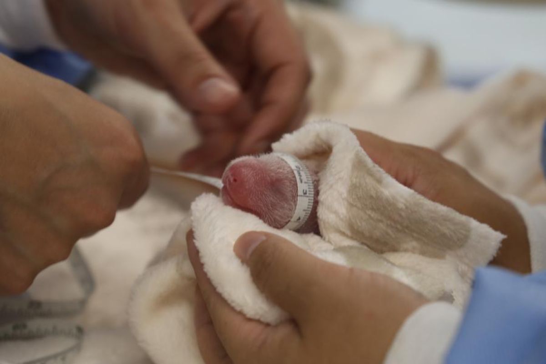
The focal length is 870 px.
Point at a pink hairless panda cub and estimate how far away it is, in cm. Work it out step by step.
Position in the image: (273, 191)
Opposite edges: (224, 171), (316, 207)
Size in pixels = √((316 - 224)² + (207 - 171)²) = 99 px
Physical size ≈ 4.2 cm
Depth = focal length × physical size / size in pixels = 870 × 4.2 / 99 = 36.9 cm
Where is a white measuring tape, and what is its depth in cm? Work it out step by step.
Position in the image: (302, 191)
Opposite edges: (297, 158), (302, 225)
Size in pixels = √((302 - 297)² + (225 - 158)²) = 67 px
Physical size ≈ 2.9 cm
Depth = focal length × physical size / size in pixels = 870 × 2.9 / 67 = 37.7 cm
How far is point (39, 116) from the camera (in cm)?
38.6
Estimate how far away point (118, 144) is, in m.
0.410
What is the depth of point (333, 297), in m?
0.327
